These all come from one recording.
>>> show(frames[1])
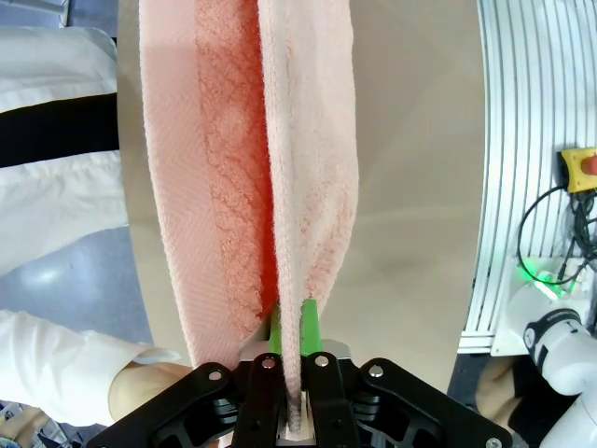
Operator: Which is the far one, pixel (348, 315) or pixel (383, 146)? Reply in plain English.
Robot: Pixel (348, 315) lies farther out.
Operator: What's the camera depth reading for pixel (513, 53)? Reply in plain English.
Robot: 48.2 centimetres.
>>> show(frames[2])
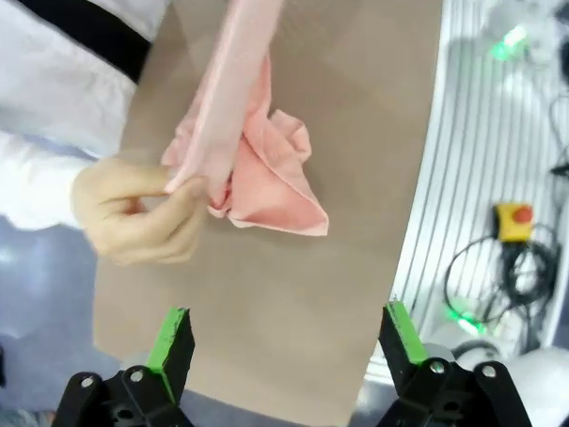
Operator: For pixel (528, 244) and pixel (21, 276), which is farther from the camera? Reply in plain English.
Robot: My answer is pixel (21, 276).
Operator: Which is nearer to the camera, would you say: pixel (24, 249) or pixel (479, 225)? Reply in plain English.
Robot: I'd say pixel (479, 225).
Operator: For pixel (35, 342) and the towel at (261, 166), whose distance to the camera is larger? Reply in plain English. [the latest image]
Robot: Pixel (35, 342) is further.
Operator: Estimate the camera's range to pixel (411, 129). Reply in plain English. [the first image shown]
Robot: Approximately 44.3 centimetres.
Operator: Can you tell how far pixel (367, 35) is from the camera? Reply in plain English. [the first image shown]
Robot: That's 41.4 centimetres.
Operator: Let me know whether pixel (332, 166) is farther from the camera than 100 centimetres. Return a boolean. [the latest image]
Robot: false
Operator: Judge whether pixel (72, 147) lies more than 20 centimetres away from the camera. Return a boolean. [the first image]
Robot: true
